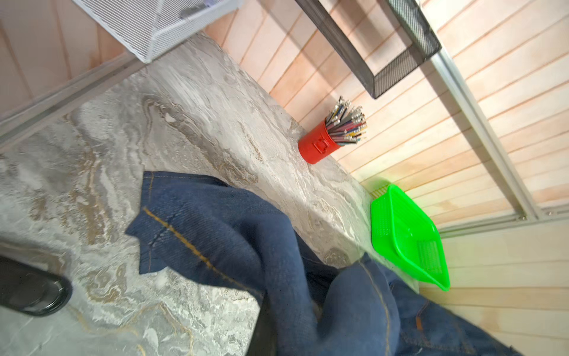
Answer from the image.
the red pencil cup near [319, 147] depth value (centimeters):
58.1
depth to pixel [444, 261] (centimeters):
76.7
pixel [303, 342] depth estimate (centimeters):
6.7
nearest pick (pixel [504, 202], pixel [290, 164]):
pixel [290, 164]
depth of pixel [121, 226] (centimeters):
30.9
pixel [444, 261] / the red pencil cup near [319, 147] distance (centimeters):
67.2
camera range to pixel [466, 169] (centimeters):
66.1
